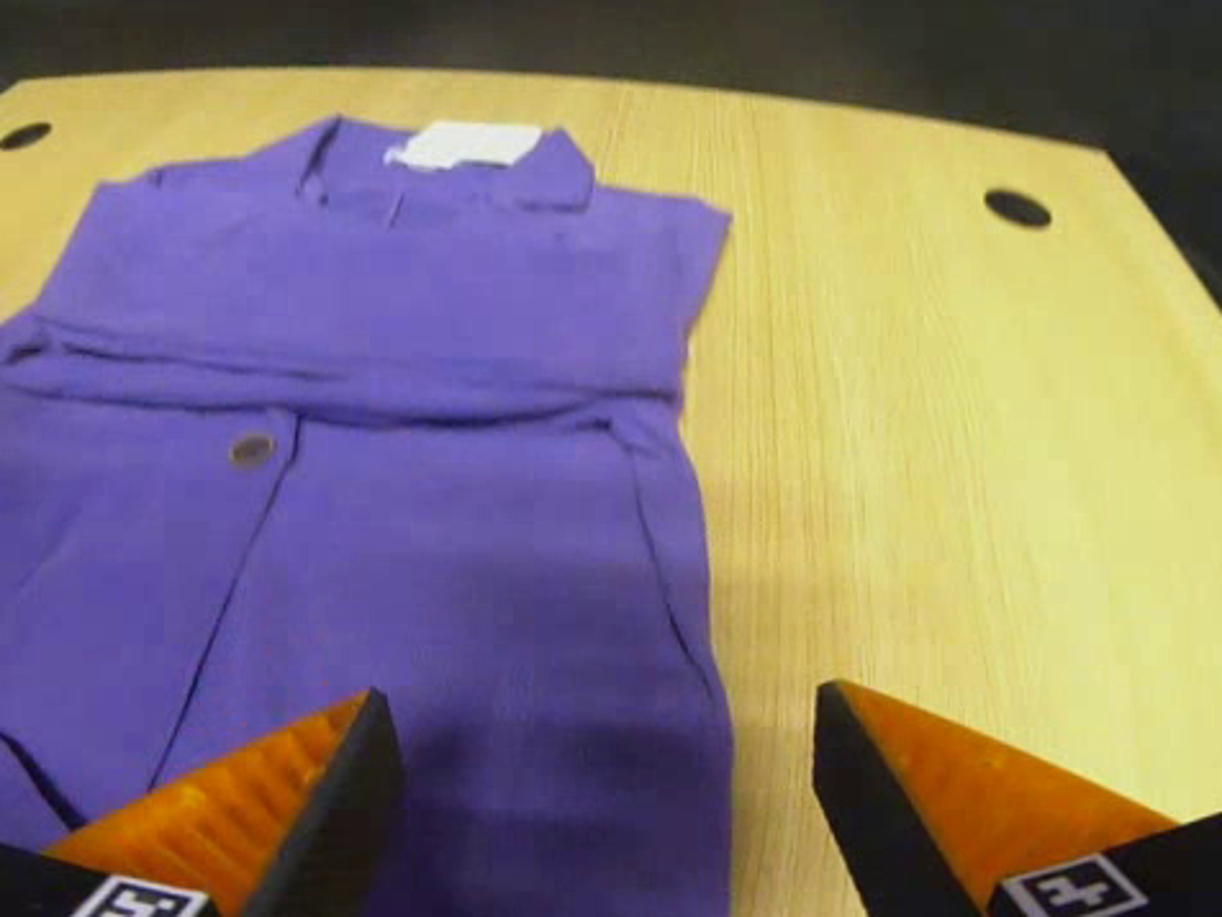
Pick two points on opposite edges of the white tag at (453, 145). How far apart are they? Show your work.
Physical size ≈ 9.8 cm
Opposite edges: (396, 145), (535, 145)
Apparent size = 535 − 396 = 139 px
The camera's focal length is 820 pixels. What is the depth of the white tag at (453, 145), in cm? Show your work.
Distance from the camera = focal length × physical size ÷ apparent size = 820 × 9.8 ÷ 139 = 57.8 cm
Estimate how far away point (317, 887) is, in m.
0.088
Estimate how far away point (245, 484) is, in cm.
30.0
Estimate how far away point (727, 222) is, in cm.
48.5
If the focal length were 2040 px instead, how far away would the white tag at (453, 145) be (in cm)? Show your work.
Distance from the camera = focal length × physical size ÷ apparent size = 2040 × 9.8 ÷ 139 = 143.8 cm
